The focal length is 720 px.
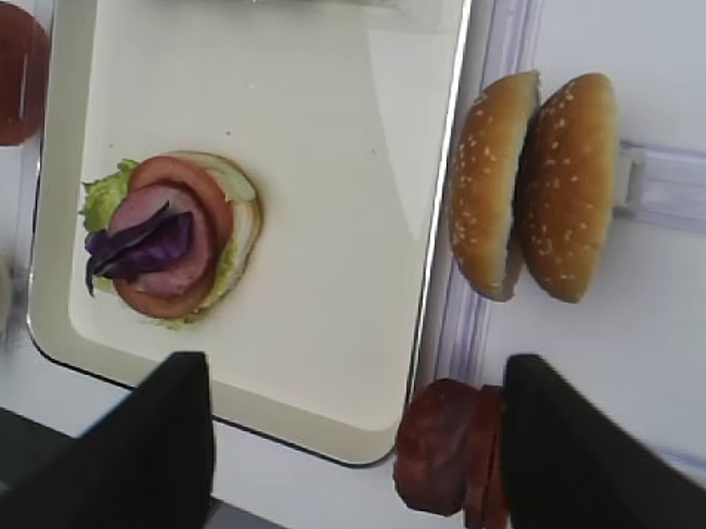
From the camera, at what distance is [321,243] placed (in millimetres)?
389

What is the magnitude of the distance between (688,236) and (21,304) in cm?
40.5

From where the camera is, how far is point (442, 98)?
35.2 centimetres

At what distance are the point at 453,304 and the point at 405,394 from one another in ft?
0.17

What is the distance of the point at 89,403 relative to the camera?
1.557ft

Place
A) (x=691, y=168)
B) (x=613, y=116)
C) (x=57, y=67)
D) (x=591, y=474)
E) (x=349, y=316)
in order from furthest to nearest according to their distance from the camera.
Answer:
(x=57, y=67) > (x=349, y=316) > (x=691, y=168) > (x=613, y=116) > (x=591, y=474)

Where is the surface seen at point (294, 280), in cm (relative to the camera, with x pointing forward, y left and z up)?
(39.9, 3.2, -0.9)

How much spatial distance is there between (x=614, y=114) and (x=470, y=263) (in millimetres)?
73

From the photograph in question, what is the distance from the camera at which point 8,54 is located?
0.42 m

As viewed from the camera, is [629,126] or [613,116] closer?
[613,116]

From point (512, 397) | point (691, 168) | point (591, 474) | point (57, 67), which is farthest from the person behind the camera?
point (57, 67)

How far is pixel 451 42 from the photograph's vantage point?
347mm

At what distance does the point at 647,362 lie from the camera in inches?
12.90

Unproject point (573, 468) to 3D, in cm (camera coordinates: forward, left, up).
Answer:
(8.9, -2.6, -2.4)

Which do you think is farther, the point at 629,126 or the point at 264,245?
the point at 264,245

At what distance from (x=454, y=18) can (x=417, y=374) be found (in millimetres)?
176

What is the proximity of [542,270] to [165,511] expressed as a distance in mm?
205

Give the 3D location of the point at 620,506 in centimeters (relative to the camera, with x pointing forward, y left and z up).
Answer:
(7.7, -2.8, -2.5)

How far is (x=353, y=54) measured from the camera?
1.209 ft

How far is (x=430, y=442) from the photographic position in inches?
12.55

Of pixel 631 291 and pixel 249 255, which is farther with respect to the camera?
pixel 249 255

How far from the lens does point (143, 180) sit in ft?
1.29

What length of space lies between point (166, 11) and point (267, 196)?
0.13 meters
